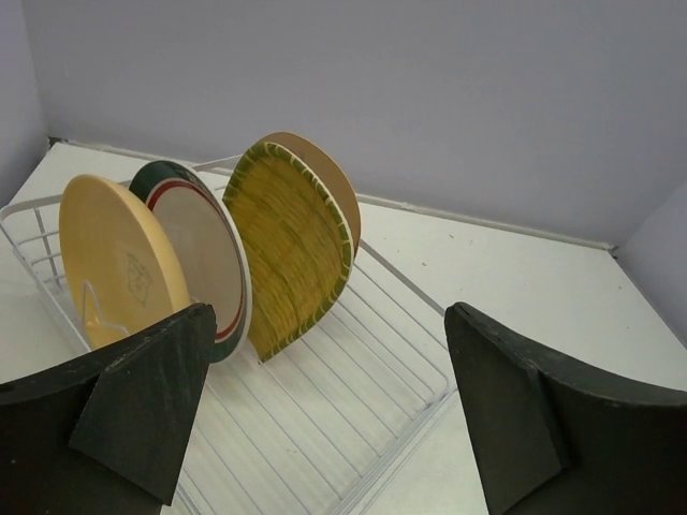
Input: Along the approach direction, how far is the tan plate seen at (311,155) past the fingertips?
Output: roughly 287 mm
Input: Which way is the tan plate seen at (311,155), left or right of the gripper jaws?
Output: left
